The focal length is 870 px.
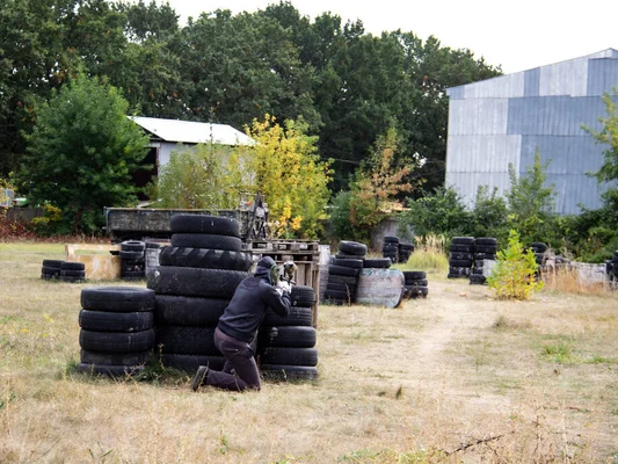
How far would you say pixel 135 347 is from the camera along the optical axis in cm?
885

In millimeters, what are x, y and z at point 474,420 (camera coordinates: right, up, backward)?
(1473, -1674, -7738)

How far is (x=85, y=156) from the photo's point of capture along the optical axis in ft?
137

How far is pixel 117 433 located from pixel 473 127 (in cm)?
3789

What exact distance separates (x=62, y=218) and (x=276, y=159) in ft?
36.7

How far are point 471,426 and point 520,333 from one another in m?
7.45

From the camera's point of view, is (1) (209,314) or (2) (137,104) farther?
(2) (137,104)

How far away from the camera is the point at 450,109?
4346 cm

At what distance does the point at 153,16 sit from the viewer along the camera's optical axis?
6835 centimetres

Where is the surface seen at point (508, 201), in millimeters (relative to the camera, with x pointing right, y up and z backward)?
(8957, 1380, -39129)

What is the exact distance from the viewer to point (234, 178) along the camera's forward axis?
36.7m

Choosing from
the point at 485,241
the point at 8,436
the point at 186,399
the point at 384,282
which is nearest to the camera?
the point at 8,436

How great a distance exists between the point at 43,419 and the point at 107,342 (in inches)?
77.2

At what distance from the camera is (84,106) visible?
40.6 m

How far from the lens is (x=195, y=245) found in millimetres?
9593

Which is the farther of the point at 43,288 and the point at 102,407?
the point at 43,288

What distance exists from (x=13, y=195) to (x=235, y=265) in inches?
2001

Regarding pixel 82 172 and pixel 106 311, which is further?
pixel 82 172

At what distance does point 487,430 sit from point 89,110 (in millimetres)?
36136

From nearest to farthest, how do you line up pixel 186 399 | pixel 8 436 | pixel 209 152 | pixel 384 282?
pixel 8 436
pixel 186 399
pixel 384 282
pixel 209 152

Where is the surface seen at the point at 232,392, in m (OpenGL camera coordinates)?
(-0.76, -1.60, -8.65)

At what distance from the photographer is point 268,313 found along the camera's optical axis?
383 inches

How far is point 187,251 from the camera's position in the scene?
951 cm
